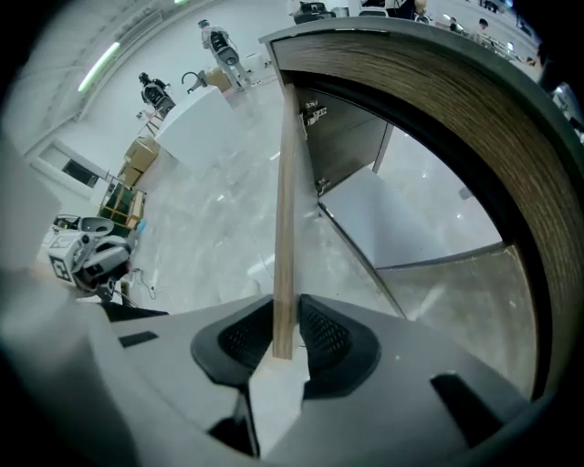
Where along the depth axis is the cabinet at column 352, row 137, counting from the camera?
approximately 41.2 cm
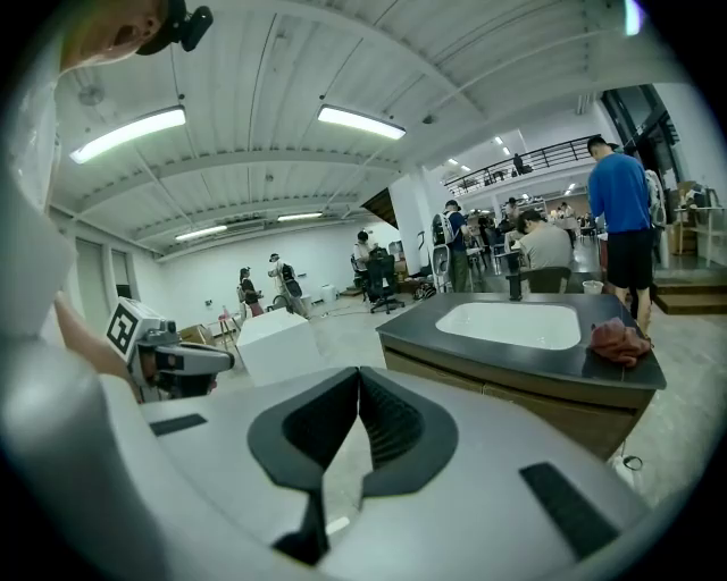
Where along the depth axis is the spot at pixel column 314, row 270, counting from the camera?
approximately 488.0 cm
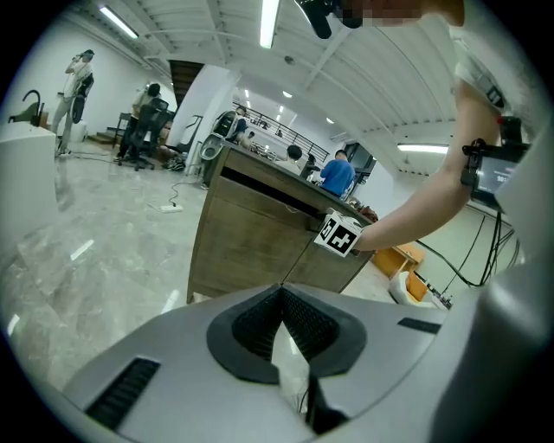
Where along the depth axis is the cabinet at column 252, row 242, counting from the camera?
approximately 44.4 cm
